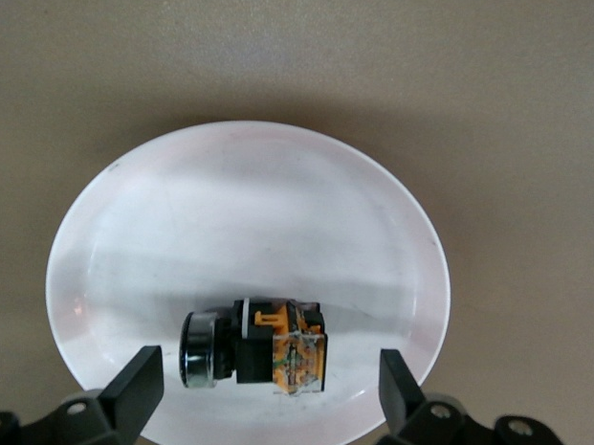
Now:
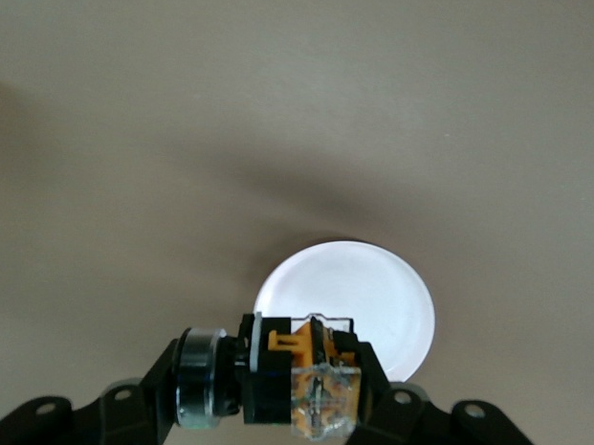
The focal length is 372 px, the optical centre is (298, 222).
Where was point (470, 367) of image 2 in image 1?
[525, 347]
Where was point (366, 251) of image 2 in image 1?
[272, 148]
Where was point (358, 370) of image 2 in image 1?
on the gripper
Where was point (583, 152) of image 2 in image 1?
out of view
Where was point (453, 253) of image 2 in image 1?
[473, 118]
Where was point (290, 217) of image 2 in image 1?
[76, 101]
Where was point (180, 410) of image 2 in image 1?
on the gripper
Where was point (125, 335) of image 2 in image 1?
out of view
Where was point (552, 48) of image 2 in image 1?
out of view
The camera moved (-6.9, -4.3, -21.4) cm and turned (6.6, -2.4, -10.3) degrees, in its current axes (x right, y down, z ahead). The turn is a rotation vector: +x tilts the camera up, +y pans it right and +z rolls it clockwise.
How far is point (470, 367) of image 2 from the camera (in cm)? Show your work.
Same point in image 1: (525, 347)
Lens distortion: small
Corrected for the turn = (525, 347) rotated by (-6.6, 2.4, 10.3) degrees = (528, 445)
Disparity in y = 445 - 367 = 78 px
Pixels from centre = 445 - 222 = 223 px
Depth = (focal length * move down - pixels from centre * move ahead) / disparity = (372 * (-4.3) - 223 * (-21.4)) / 78 = (-1599.6 - (-4772.2)) / 78 = 3172.6 / 78 = 40.7 cm
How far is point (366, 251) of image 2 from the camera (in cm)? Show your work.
Same point in image 1: (272, 148)
Lens distortion: small
Corrected for the turn = (272, 148) rotated by (-6.6, 2.4, 10.3) degrees = (297, 190)
Disparity in x = 297 - 366 = -69 px
Pixels from centre = 297 - 298 = -1 px
Depth = (focal length * move right - pixels from centre * move ahead) / disparity = (372 * (-6.9) - (-1) * (-21.4)) / (-69) = (-2566.8 - 21.4) / (-69) = -2588.2 / (-69) = 37.5 cm
